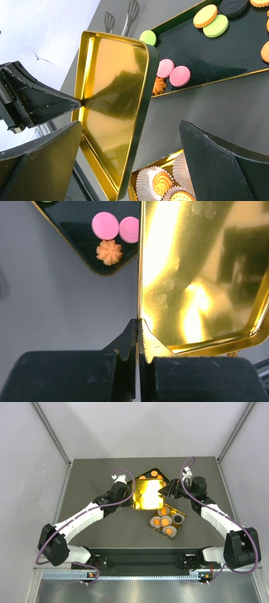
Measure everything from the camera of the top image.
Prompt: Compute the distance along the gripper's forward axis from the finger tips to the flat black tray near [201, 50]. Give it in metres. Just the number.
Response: 0.210

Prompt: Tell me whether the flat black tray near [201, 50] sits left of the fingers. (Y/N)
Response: N

